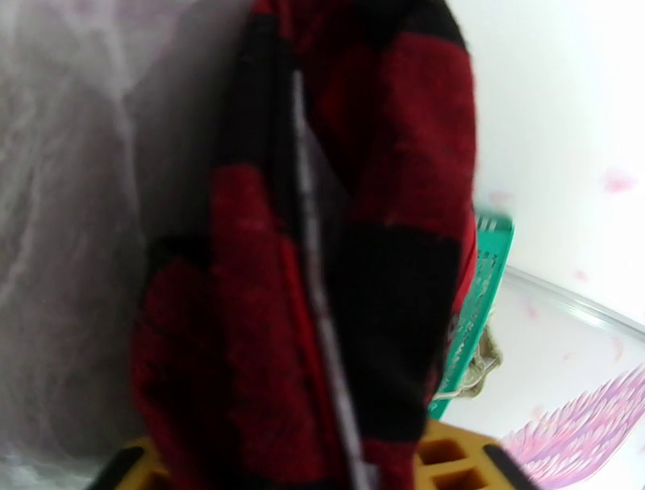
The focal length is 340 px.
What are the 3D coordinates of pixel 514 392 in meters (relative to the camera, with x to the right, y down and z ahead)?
(0.448, 0.309, 0.600)

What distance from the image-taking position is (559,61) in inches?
6.48

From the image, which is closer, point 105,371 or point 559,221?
point 105,371

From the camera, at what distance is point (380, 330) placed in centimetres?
5.4

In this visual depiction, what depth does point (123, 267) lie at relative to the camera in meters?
0.060

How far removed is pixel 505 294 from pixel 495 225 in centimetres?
25.1

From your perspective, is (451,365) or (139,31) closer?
(139,31)

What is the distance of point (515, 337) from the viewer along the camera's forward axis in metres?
0.633

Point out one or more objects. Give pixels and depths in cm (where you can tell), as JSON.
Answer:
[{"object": "shirt", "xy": [323, 267]}, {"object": "basket", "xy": [483, 275], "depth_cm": 44.6}]

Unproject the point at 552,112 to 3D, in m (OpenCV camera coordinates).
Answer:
(0.212, -0.124, 0.219)

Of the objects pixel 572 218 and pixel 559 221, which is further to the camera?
pixel 559 221

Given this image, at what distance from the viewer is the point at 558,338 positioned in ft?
1.938

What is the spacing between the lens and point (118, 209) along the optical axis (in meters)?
0.055

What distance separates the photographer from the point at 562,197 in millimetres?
324

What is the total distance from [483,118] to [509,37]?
117 mm

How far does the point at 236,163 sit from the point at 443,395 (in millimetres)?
442

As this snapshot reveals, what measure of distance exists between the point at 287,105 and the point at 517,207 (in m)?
0.464

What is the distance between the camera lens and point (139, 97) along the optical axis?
50 millimetres
